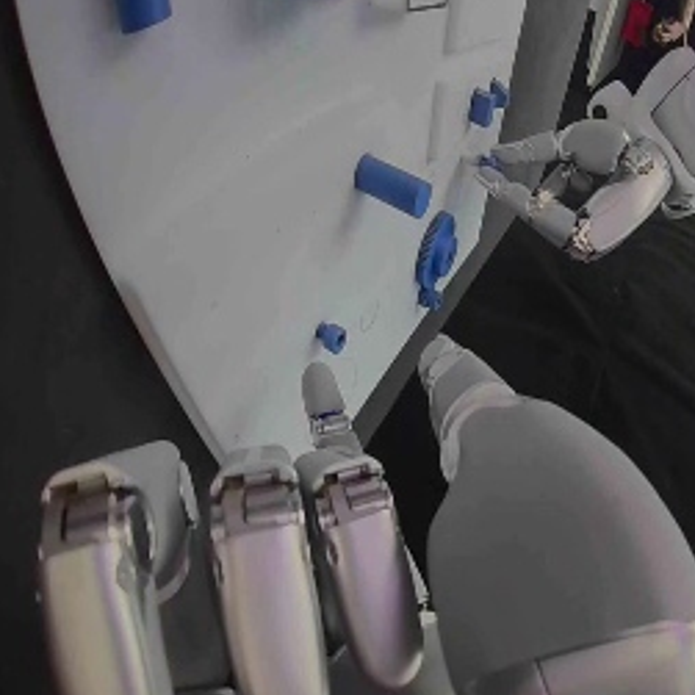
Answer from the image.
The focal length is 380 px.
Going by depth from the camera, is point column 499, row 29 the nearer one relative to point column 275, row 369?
no
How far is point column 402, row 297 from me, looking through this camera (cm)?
32.6 cm
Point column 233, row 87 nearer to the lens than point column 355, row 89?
yes
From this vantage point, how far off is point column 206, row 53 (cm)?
11.3 cm
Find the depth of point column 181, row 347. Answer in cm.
13.6 cm
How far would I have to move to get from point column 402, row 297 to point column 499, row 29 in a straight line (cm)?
21.0 cm
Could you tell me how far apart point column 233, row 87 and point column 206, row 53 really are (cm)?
1.6 cm
